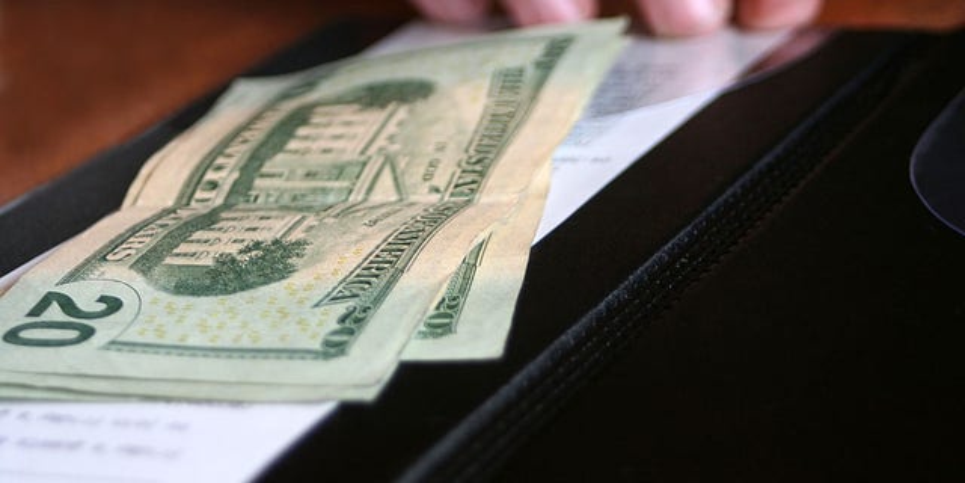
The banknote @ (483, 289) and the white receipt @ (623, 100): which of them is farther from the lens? the white receipt
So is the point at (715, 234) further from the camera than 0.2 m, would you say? yes
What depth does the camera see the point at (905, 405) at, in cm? 21.5 cm
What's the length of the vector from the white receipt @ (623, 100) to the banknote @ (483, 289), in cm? 8.8 cm
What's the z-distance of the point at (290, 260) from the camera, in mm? 257 mm
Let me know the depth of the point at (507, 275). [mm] 246 mm
